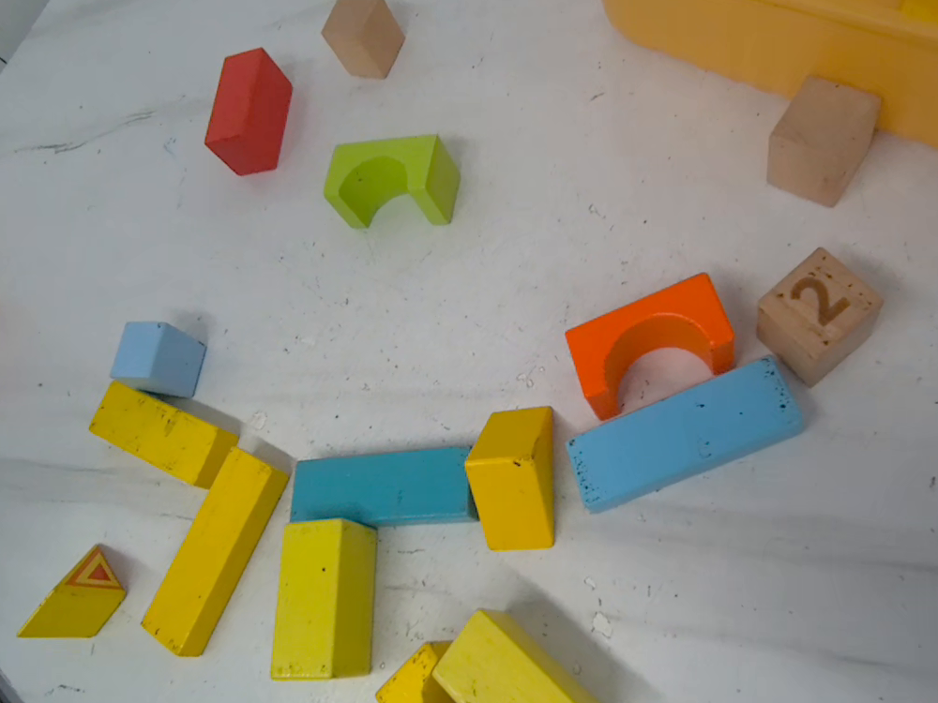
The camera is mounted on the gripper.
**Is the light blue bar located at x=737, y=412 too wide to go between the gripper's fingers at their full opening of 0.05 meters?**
no

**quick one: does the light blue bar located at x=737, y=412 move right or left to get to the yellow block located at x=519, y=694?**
left

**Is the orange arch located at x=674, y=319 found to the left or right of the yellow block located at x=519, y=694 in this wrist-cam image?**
right

